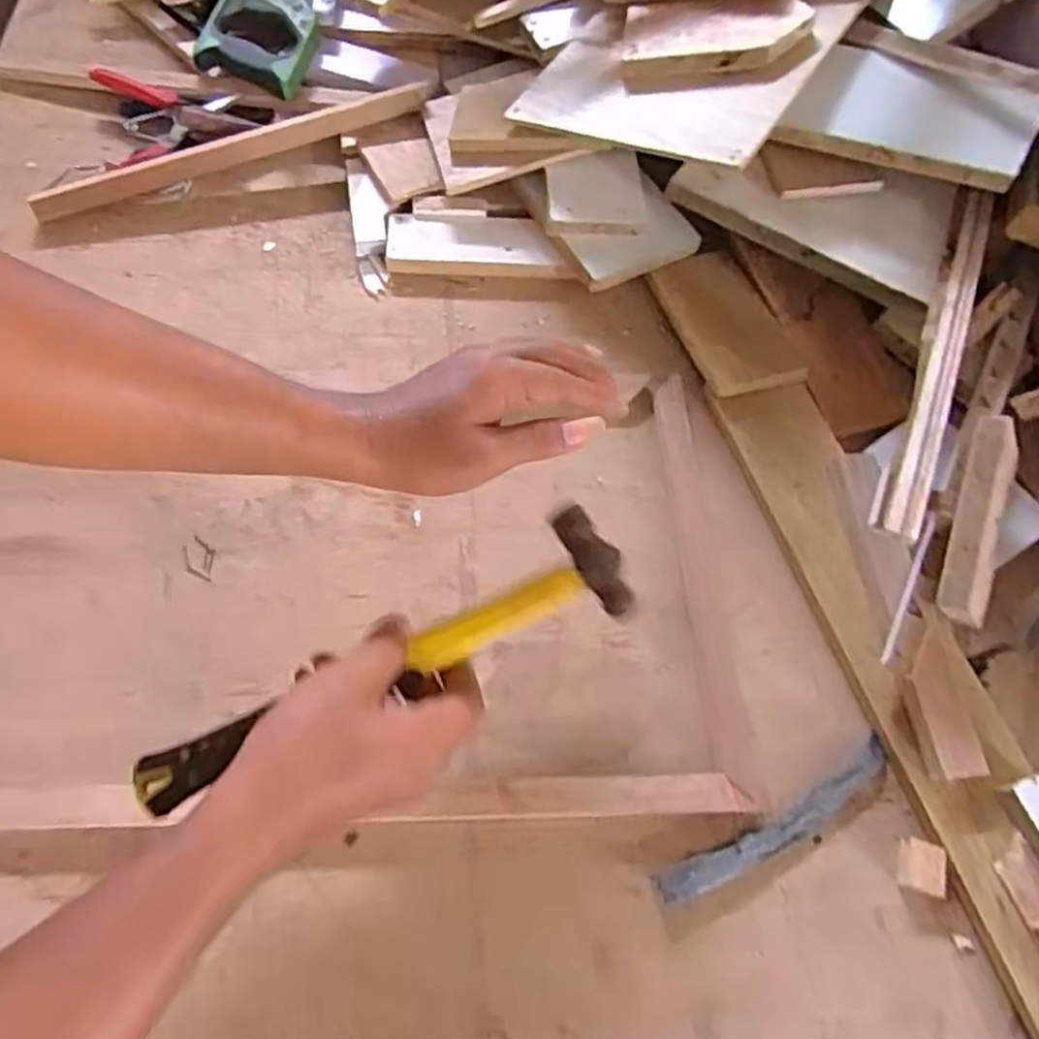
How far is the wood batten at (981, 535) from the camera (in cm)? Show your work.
Endpoints: (1002, 415), (957, 625)
Physical size ≈ 13.4 cm
Size in pixels = sqrt((1002 - 957)^2 + (625 - 415)^2) = 215 px
Focal length ≈ 770 px
Distance = focal length * physical size / size in pixels = 770 * 13.4 / 215 = 48.0 cm
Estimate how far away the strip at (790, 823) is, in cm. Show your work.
Endpoints: (663, 903), (886, 759)
Physical size ≈ 16.4 cm
Size in pixels = sqrt((886 - 663)^2 + (903 - 759)^2) = 265 px
Distance = focal length * physical size / size in pixels = 770 * 16.4 / 265 = 47.7 cm
